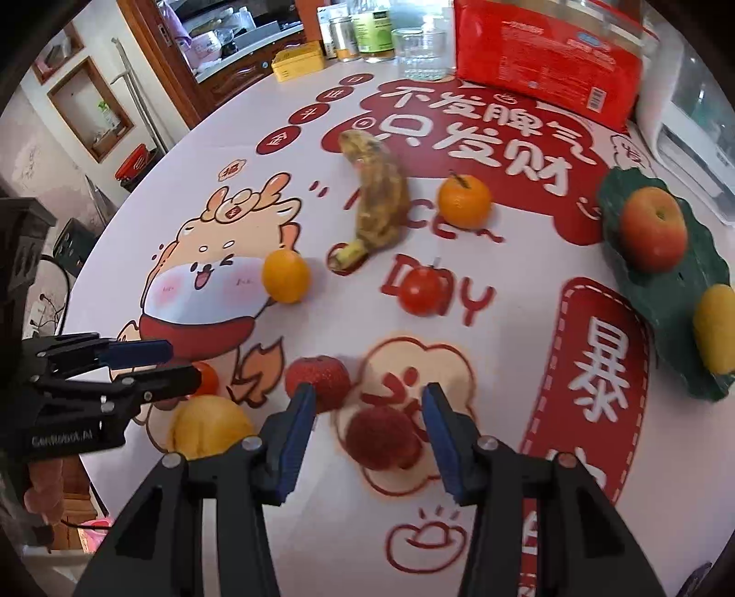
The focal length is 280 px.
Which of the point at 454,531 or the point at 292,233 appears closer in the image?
the point at 454,531

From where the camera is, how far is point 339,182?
22.7 cm

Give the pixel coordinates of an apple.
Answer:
(655,230)

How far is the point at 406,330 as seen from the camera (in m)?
0.166

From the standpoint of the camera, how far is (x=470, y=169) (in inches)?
8.38

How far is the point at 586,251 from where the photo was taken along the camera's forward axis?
0.167 metres

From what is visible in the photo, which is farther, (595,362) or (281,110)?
(281,110)

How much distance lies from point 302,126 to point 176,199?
0.187 meters

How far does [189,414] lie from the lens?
12.3 centimetres

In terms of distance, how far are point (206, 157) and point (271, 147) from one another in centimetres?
12.7

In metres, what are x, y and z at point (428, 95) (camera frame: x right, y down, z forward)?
(0.080, -0.295, 0.283)

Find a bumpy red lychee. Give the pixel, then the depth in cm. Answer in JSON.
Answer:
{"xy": [381, 443], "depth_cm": 12.1}

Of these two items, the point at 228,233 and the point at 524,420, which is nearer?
the point at 524,420

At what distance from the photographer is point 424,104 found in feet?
0.892

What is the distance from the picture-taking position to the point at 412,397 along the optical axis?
15.1 cm

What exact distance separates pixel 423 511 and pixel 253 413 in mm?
118

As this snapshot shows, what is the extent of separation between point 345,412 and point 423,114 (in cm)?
31.8

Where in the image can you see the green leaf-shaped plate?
(666, 294)

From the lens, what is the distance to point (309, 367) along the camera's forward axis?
0.461 ft

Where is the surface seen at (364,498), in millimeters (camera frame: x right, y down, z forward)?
(-3, 101, 132)
